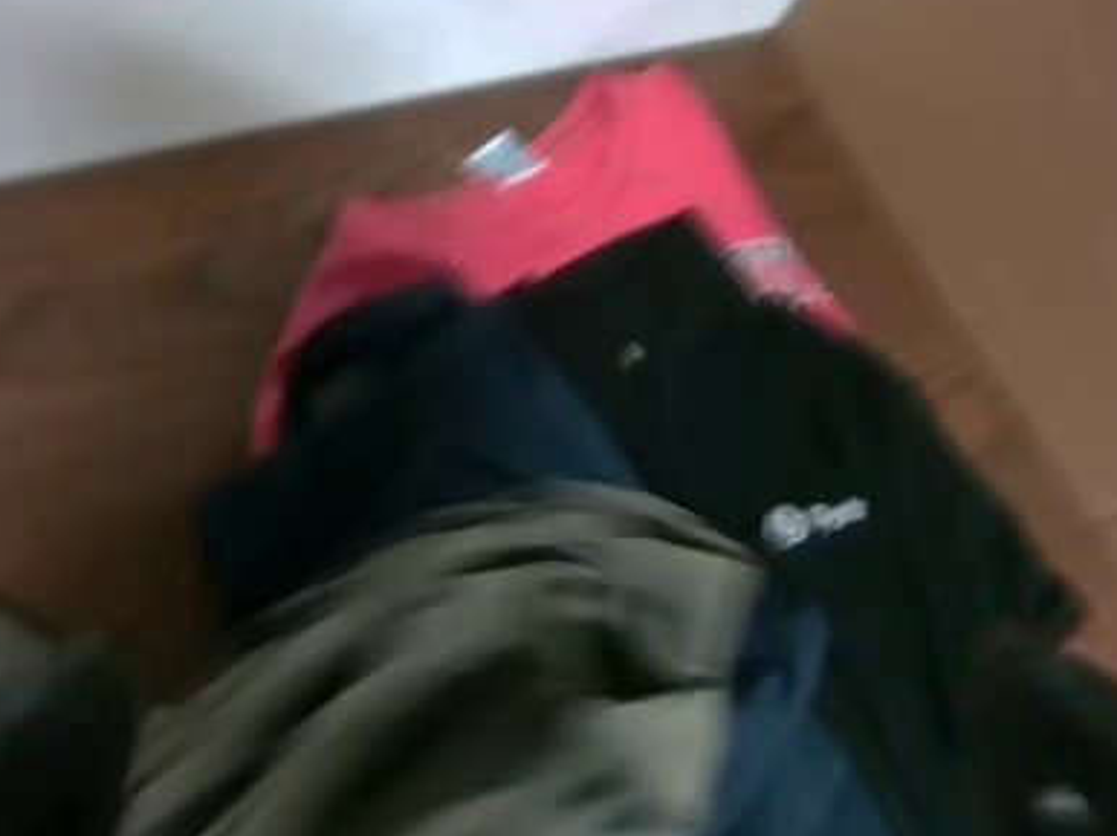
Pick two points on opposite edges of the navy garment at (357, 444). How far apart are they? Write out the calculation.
Actual size ≈ 17.4 cm
Edge pixels: (206, 495), (560, 376)
Size in the image = √((560 - 206)² + (495 - 376)²) = 373 px
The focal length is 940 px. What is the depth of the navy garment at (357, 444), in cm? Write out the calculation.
Depth = focal length × actual size / size in the image = 940 × 17.4 / 373 = 43.8 cm
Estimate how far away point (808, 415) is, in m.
0.550
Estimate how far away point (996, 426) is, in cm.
61.4
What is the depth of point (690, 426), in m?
0.516
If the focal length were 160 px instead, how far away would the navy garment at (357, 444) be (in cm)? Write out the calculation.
Depth = focal length × actual size / size in the image = 160 × 17.4 / 373 = 7.5 cm
